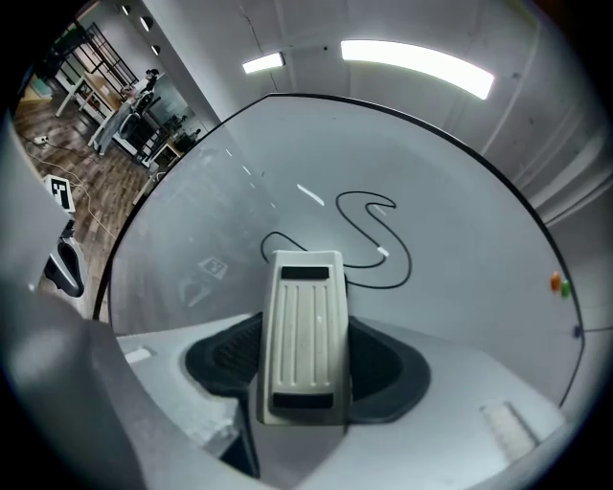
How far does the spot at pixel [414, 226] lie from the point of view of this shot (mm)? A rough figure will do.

120

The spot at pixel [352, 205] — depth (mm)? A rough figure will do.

143

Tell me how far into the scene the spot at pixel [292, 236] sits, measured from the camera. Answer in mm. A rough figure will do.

145

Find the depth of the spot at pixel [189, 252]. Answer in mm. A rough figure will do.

174

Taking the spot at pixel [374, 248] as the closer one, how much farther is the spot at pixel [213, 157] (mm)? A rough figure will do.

142

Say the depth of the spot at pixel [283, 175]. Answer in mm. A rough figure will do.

181

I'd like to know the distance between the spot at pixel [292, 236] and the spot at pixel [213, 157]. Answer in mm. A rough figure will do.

299

